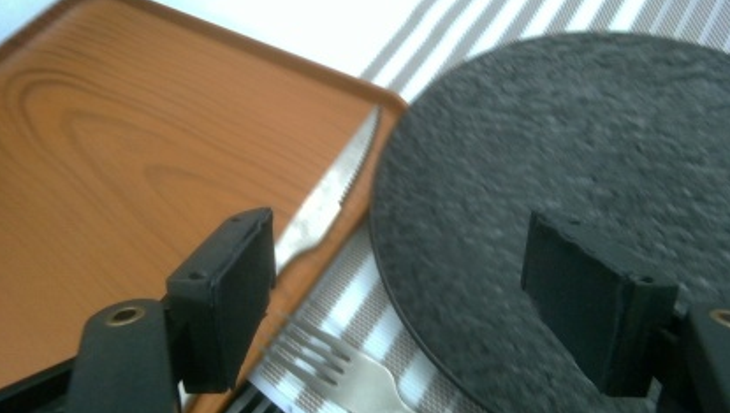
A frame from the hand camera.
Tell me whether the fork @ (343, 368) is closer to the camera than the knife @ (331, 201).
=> Yes
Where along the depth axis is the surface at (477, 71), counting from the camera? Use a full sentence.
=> Looking through the camera, the surface at (477, 71) is about 21.5 centimetres away.
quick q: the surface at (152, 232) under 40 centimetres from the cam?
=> Yes
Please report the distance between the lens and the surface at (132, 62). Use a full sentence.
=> Seen from the camera, the surface at (132, 62) lies at a depth of 30.4 centimetres.
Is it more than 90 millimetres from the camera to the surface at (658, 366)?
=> No
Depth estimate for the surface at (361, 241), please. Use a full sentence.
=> From the viewpoint of this photo, the surface at (361, 241) is 20.1 centimetres away.
